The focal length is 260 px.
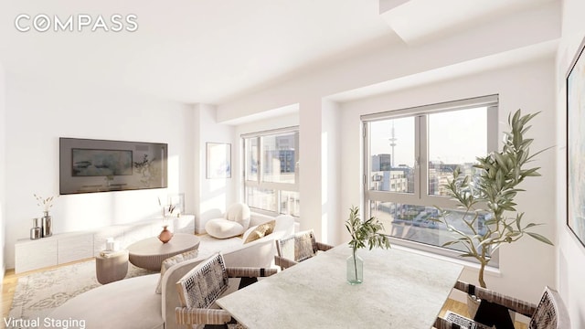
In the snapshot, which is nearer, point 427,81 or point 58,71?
point 427,81

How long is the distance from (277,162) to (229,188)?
1.47 m

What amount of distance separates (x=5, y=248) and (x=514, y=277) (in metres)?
5.99

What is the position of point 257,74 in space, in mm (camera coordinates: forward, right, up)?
(3555, -484, 1237)

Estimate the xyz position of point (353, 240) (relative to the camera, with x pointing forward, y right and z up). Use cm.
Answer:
(157, 37, -46)

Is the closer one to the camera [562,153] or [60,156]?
[562,153]

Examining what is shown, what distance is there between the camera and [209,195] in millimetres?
5414

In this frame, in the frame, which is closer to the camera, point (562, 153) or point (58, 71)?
point (562, 153)

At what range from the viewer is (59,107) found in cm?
396

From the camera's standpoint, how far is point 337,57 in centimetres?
299

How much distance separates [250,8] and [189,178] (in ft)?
13.4

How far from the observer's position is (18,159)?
3668 millimetres

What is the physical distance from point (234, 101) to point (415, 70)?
3378 mm

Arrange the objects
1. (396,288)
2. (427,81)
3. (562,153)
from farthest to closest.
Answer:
(427,81) → (562,153) → (396,288)

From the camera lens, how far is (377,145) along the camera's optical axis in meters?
3.43

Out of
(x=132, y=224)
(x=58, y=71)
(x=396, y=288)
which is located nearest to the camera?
(x=396, y=288)

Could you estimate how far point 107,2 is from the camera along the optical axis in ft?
6.41

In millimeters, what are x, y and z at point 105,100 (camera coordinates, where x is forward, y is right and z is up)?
(4344, -3138, 1067)

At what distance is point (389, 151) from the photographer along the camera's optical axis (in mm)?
3309

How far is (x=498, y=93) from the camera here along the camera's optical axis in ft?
7.82

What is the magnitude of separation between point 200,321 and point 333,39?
8.36 ft

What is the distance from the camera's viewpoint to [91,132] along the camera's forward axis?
423 cm

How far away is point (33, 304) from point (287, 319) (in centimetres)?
304
